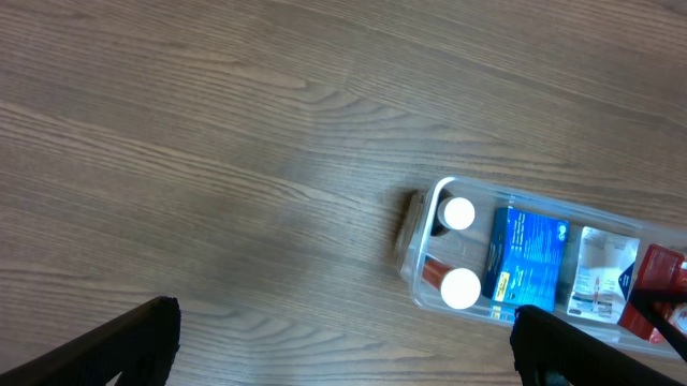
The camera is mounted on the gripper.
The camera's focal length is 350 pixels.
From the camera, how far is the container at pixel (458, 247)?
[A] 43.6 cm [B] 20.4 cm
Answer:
[A]
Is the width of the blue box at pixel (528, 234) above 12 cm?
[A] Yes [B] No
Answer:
[B]
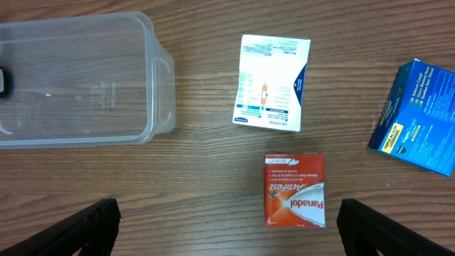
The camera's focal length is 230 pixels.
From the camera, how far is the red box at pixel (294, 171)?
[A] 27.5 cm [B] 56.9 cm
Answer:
[A]
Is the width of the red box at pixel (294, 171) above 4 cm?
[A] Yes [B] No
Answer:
[A]
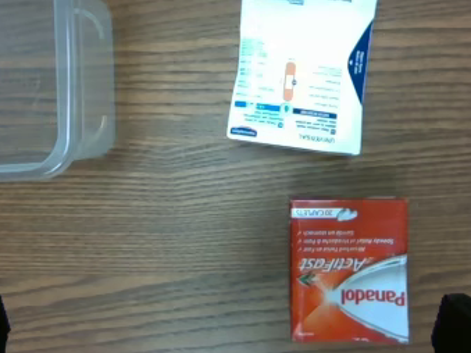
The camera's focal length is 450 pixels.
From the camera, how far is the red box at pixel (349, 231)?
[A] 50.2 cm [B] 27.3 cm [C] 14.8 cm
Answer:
[B]
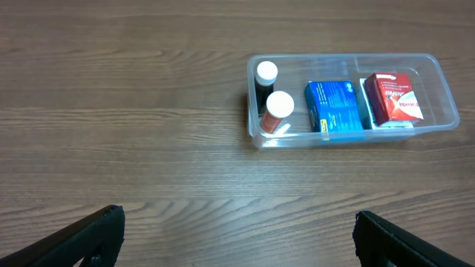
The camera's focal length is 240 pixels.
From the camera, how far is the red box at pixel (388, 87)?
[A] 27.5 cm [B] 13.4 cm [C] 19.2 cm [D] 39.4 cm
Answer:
[D]
